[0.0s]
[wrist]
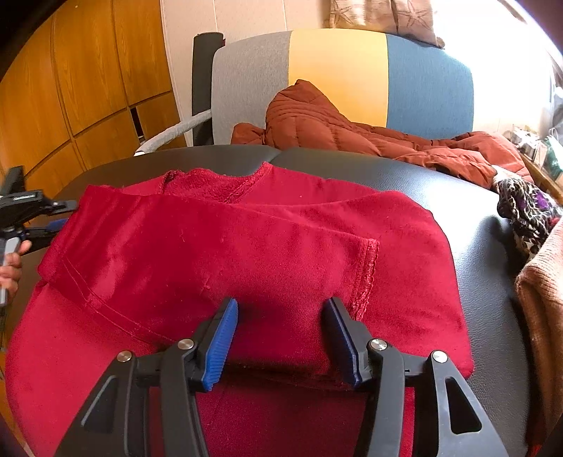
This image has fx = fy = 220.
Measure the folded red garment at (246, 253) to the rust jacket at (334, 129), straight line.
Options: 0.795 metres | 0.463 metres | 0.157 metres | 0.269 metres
0.463 metres

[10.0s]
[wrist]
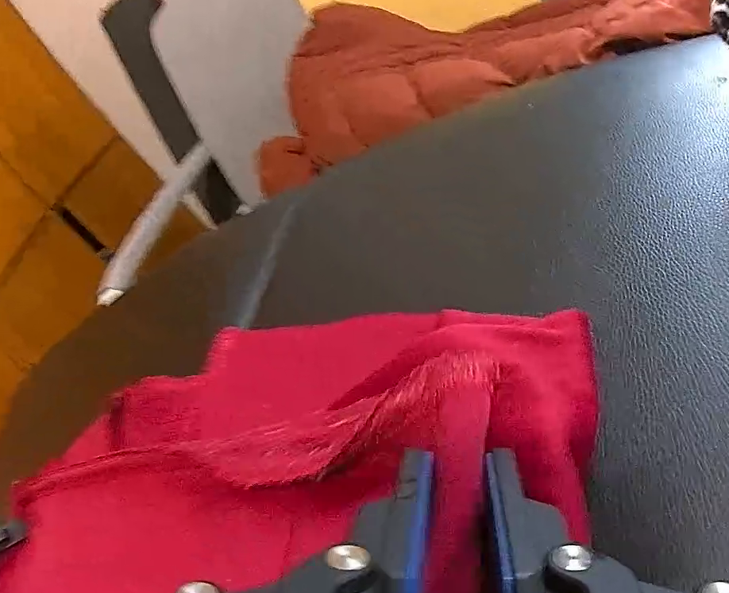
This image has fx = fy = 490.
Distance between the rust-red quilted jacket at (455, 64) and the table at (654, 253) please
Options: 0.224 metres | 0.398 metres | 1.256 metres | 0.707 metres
0.398 metres

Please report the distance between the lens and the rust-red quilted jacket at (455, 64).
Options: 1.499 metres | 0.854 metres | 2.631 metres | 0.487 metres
0.487 metres

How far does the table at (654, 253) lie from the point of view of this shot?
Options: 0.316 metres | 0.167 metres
0.167 metres

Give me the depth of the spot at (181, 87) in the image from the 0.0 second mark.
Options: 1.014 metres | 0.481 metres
1.014 metres

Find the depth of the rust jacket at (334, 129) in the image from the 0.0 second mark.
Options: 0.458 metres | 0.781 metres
0.458 metres

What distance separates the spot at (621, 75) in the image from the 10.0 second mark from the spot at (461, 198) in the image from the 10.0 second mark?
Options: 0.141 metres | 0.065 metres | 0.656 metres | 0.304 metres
0.141 metres

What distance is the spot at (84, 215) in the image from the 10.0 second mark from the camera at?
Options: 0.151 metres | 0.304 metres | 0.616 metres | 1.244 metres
1.244 metres

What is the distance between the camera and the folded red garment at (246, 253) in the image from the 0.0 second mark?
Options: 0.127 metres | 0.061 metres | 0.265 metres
0.127 metres

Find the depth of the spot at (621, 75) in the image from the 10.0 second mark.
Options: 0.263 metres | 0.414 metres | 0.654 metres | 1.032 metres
0.263 metres

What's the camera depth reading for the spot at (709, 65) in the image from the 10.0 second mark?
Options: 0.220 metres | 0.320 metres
0.220 metres

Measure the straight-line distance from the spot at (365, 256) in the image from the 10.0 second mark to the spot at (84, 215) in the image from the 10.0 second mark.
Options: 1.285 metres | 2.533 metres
1.285 metres

